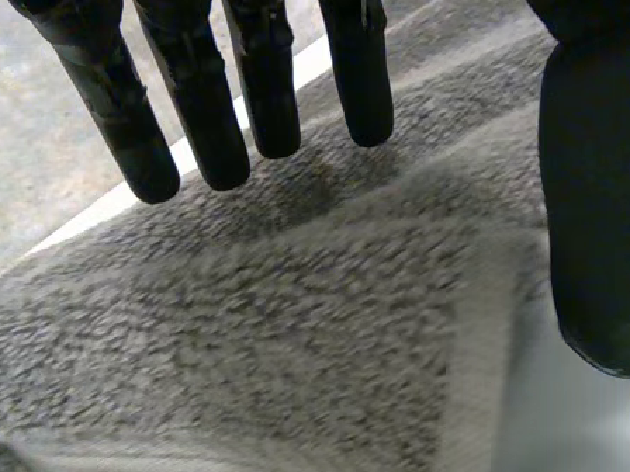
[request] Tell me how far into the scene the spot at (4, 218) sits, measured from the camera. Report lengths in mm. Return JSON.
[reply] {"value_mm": 595}
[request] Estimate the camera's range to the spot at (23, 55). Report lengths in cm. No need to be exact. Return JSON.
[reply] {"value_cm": 58}
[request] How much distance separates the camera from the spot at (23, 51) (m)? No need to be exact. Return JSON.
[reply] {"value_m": 0.58}
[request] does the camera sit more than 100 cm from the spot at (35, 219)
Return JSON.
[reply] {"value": false}
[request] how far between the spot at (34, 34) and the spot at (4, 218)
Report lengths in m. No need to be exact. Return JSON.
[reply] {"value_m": 0.19}
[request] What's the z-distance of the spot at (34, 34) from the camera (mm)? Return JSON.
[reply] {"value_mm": 585}
